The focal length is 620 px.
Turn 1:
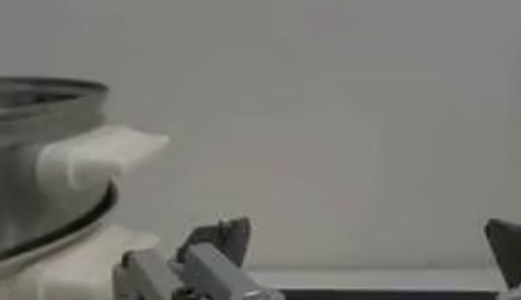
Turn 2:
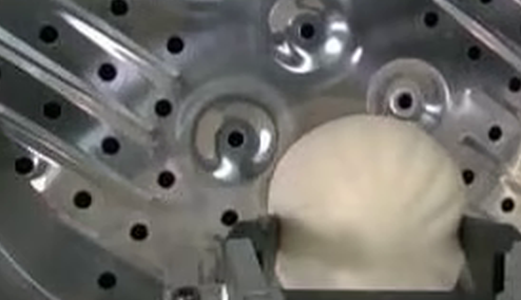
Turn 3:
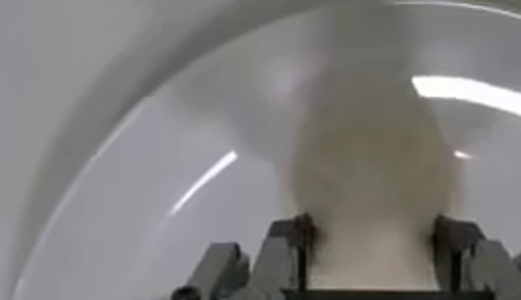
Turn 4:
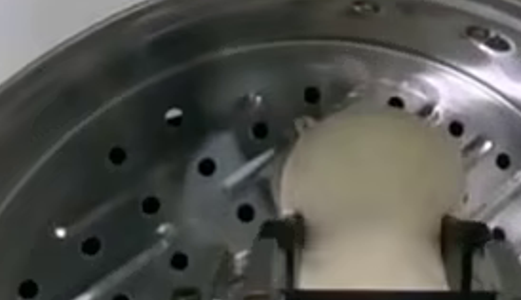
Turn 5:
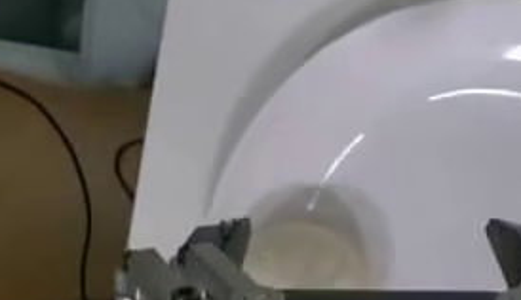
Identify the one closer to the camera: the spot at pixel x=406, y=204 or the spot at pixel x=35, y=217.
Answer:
That would be the spot at pixel x=406, y=204.
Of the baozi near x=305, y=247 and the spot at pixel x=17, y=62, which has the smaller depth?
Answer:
The baozi near x=305, y=247, I think.
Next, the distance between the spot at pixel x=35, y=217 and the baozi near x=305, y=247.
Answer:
1.023m or so.
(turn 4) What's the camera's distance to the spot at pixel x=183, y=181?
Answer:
Roughly 0.242m from the viewpoint.
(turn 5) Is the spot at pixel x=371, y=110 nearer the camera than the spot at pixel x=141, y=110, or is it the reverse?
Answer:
The spot at pixel x=371, y=110, by the look of it.
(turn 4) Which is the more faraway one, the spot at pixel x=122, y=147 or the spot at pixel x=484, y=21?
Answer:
The spot at pixel x=122, y=147 is further.
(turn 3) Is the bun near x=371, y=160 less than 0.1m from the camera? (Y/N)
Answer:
N
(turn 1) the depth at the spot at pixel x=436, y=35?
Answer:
Looks like 0.591m.
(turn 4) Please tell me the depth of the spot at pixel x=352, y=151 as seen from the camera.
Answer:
It's about 0.235m away.
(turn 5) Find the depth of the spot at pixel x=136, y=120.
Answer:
About 1.199m from the camera.
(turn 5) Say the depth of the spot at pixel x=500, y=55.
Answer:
Maybe 0.327m.
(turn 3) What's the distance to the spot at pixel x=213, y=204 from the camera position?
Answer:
It's about 0.254m away.
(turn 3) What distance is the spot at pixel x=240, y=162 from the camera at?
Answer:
Roughly 0.250m.
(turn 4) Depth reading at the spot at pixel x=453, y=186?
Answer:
I'd say 0.232m.
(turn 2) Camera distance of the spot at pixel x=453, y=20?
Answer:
I'd estimate 0.254m.
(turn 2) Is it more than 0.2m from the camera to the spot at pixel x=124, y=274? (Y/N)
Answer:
Y
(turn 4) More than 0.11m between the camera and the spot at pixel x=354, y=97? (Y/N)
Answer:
Y
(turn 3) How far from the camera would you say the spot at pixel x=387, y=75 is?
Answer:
The depth is 0.240m.
